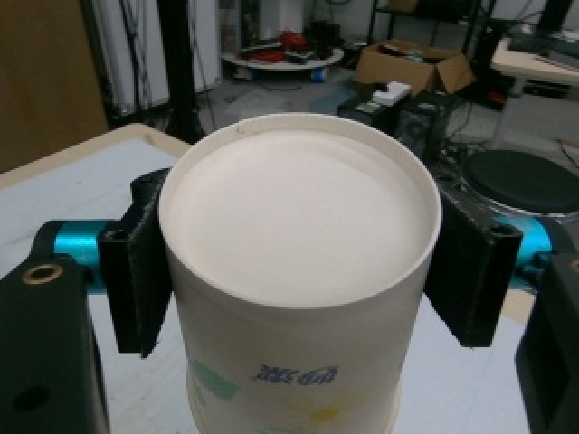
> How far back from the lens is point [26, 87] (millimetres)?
1663 millimetres
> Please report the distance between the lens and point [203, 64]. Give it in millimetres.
2598 millimetres
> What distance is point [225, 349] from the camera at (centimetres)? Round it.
8 centimetres
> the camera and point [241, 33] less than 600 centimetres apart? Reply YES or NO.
YES
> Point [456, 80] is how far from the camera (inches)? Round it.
99 inches
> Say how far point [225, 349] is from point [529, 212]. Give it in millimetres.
1099 millimetres
